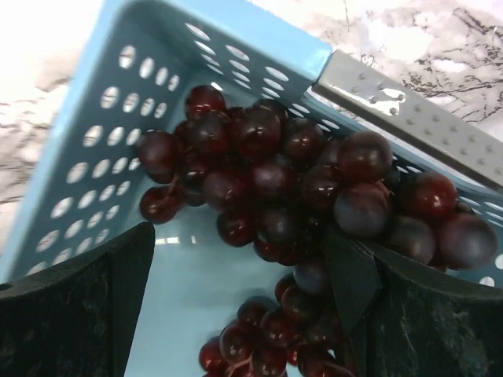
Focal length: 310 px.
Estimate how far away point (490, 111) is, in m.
0.168
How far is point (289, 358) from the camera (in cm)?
16.3
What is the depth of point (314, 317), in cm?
15.2
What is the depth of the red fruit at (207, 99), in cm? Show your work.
Real span: about 1.7 cm
Edge pixels: (186, 104), (221, 96)
Span in the image = sqrt((221 - 186)^2 + (104 - 96)^2) = 36 px
Depth = focal length * real span / span in the image = 310 * 1.7 / 36 = 14.6 cm
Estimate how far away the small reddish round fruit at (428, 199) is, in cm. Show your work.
Real span: about 1.8 cm
Edge pixels: (428, 171), (428, 218)
Span in the image = 218 - 171 = 47 px
Depth = focal length * real span / span in the image = 310 * 1.8 / 47 = 11.9 cm
